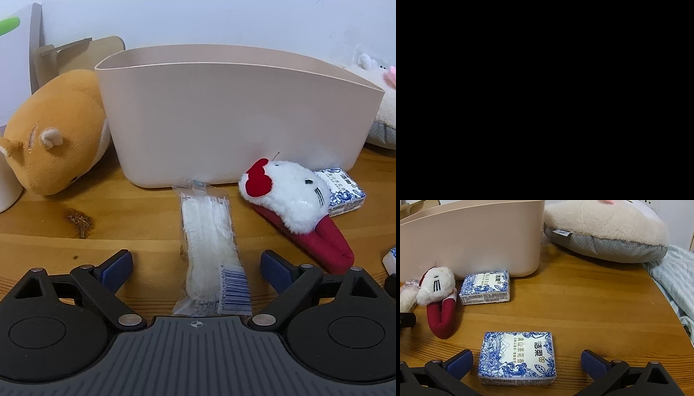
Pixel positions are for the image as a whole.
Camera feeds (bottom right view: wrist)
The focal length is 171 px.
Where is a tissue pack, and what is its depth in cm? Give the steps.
Position in the image: (517, 358)
Edge pixels: (479, 358), (555, 358)
Apparent span = 555 - 479 = 76 px
Actual span: about 6.3 cm
Distance = focal length * actual span / apparent span = 171 * 6.3 / 76 = 14.2 cm
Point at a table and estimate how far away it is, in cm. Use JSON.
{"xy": [598, 306], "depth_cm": 20.9}
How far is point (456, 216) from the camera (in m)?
0.17
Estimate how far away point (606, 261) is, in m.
0.31
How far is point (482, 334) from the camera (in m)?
0.18
